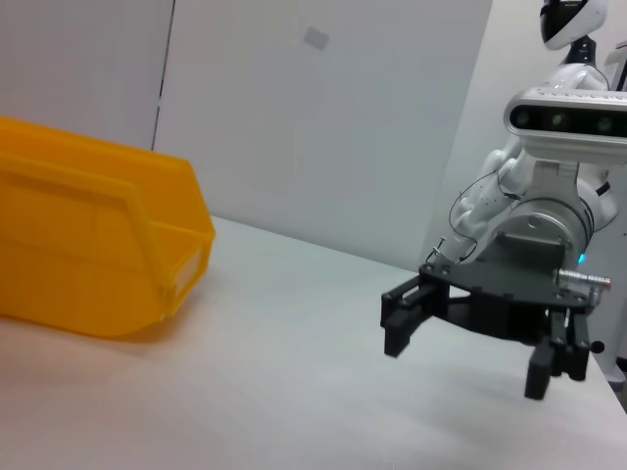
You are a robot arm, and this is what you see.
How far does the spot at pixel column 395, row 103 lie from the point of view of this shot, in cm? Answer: 77.4
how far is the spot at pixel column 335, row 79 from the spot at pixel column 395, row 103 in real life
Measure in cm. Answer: 8.4
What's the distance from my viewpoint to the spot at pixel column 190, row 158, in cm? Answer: 84.3
